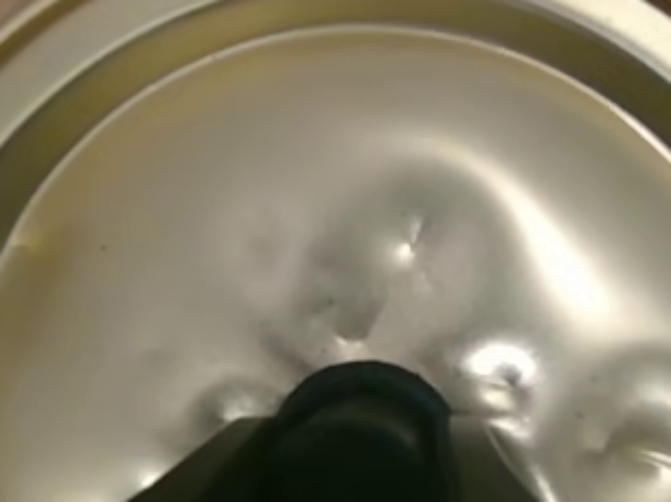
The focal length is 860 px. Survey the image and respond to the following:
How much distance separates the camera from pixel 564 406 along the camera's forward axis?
13.8 centimetres

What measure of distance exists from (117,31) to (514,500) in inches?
3.60

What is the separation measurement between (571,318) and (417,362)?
0.086ft

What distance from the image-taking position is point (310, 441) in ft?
0.383

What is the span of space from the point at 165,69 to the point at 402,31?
38 mm

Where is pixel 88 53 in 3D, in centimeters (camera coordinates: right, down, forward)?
(-3.8, -3.1, 13.7)

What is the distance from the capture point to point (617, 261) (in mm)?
135

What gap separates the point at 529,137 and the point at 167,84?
59mm

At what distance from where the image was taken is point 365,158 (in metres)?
0.140

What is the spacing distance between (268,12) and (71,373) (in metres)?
0.068

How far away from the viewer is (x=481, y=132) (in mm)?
137

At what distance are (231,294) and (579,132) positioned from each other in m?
0.063

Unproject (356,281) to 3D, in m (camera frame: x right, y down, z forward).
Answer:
(0.004, 0.005, 0.142)

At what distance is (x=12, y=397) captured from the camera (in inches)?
5.90

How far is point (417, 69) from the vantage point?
13.7 cm

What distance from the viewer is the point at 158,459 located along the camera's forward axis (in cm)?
14.7

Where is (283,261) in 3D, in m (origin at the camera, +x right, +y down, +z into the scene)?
(-0.008, 0.002, 0.143)

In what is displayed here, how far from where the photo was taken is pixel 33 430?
0.150 metres
